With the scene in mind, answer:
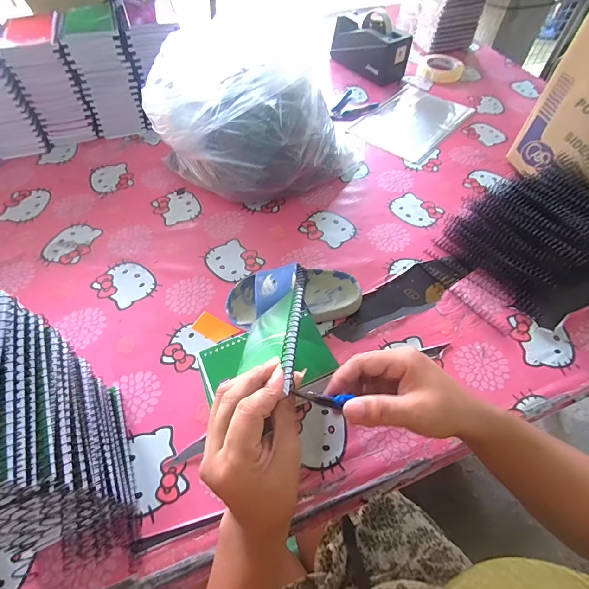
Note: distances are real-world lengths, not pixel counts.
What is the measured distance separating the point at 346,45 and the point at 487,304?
75.3cm

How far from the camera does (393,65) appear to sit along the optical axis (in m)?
0.801

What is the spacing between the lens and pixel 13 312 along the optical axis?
0.239 m

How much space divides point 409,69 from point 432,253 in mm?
623

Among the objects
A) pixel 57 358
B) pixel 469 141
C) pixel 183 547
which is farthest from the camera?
pixel 469 141

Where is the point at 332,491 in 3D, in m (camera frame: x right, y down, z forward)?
(0.039, 0.200, 0.352)

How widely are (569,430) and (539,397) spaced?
3.619 ft

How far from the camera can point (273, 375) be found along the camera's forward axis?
25.4 centimetres

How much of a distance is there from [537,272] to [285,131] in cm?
40.2

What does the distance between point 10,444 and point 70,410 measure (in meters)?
0.083

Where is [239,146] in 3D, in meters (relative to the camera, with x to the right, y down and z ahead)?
(-0.079, -0.212, 0.498)

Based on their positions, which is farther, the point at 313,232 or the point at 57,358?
the point at 313,232

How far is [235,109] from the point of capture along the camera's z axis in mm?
482

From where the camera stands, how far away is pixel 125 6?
628 mm

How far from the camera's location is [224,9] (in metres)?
1.430

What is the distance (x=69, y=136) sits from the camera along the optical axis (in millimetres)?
674

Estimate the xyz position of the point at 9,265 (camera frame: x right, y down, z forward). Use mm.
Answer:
(-423, -43, 515)

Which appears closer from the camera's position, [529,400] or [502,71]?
[529,400]

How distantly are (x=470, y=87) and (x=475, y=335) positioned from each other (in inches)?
29.13

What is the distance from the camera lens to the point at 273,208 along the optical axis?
0.586m

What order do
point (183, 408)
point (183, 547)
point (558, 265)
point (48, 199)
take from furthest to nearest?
point (48, 199)
point (558, 265)
point (183, 408)
point (183, 547)

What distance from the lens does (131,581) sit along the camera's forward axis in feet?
1.015

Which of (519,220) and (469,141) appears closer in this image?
(519,220)
